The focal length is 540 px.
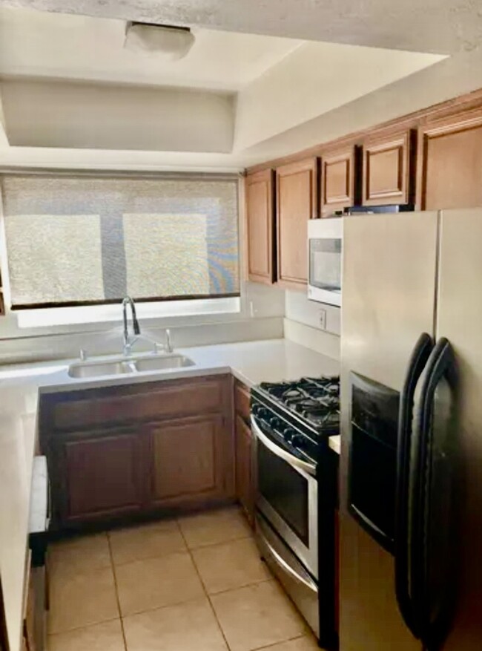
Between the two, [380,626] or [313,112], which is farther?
[313,112]

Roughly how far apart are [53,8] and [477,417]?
1.20m

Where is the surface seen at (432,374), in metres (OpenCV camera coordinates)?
(0.42, 0.11, 1.19)

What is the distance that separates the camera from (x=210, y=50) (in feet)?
7.16

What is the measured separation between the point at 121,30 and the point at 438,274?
1.49m

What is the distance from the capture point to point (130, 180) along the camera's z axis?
349cm

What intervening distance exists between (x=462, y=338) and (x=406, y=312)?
0.20 metres

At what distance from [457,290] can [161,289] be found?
2673 millimetres

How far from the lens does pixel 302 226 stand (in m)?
2.89

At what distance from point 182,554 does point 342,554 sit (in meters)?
1.37

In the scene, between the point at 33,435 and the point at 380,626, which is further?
the point at 33,435

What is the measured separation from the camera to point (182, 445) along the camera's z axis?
3.13 meters

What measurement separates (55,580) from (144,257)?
196cm

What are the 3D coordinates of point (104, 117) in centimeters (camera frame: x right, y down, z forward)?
(-68, -104, 269)

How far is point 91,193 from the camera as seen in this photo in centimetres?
341

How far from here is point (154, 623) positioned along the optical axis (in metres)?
2.40

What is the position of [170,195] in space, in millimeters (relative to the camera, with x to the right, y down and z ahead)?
(-470, -862, 3576)

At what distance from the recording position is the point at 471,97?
66.4 inches

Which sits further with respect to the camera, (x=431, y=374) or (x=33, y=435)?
(x=33, y=435)

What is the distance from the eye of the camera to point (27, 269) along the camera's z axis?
10.9 feet

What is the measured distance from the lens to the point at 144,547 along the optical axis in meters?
2.98

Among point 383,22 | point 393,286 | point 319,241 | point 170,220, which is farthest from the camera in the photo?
point 170,220

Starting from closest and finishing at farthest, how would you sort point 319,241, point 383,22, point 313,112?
1. point 383,22
2. point 313,112
3. point 319,241
